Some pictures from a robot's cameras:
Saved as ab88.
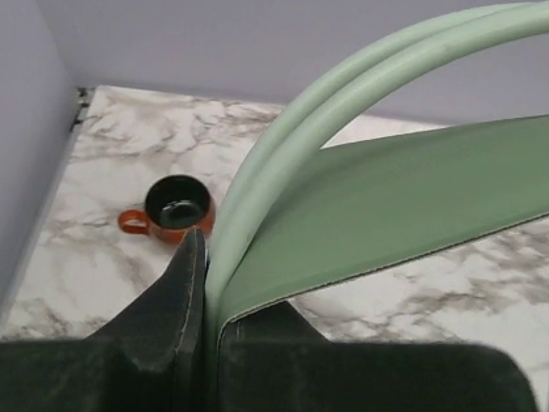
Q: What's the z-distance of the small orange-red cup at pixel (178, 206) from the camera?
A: The camera is 59.4 cm from the small orange-red cup at pixel (178, 206).
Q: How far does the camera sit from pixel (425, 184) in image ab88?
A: I'd say 9.8 cm.
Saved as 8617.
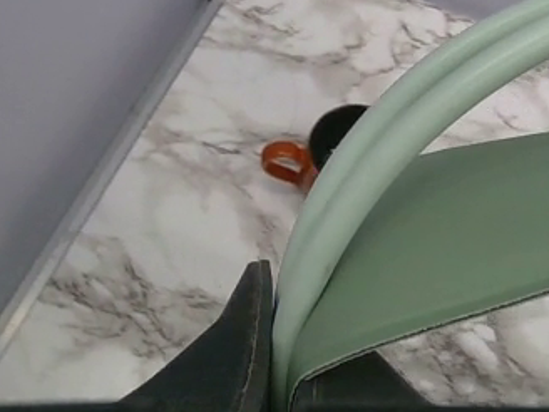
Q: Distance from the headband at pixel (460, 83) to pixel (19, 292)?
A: That's roughly 44.4 cm.
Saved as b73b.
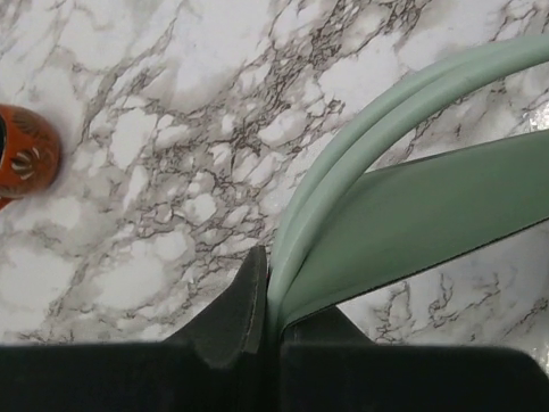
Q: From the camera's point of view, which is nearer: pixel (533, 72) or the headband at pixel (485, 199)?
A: The headband at pixel (485, 199), it seems.
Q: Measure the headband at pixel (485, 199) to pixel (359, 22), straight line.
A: Estimated: 25.0 cm.
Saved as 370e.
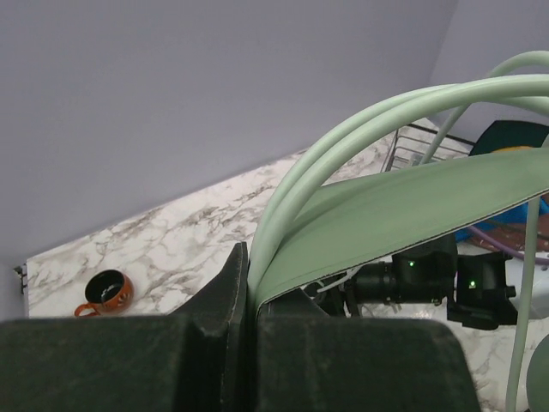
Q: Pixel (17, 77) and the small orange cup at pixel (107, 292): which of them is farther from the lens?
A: Looks like the small orange cup at pixel (107, 292).
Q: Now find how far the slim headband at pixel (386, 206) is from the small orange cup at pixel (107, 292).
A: It's about 69.3 cm.
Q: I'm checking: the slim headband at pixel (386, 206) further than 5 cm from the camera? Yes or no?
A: yes
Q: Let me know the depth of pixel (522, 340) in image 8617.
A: 46.1 cm or so.
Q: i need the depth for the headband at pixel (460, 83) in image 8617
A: 9.4 cm from the camera.
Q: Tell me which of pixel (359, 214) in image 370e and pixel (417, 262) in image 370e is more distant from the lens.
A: Pixel (417, 262) in image 370e is further.
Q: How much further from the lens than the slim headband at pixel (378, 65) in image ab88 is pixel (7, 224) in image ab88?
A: Depth difference is 48.8 cm.
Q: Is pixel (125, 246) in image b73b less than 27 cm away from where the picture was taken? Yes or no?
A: no
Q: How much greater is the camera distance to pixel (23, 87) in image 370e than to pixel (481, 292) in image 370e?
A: Looks like 13.6 cm.
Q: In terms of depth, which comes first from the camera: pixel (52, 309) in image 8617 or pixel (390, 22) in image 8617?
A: That would be pixel (52, 309) in image 8617.
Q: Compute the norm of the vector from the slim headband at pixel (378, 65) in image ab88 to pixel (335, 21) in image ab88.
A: It comes to 51.2 cm.
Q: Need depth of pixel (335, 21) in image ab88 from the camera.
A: Roughly 57.1 cm.
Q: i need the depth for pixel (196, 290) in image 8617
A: I'd say 47.6 cm.
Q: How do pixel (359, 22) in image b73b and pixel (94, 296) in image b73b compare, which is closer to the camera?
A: Pixel (359, 22) in image b73b sits closer.
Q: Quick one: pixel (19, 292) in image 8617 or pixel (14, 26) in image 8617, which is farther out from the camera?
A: I think pixel (19, 292) in image 8617.
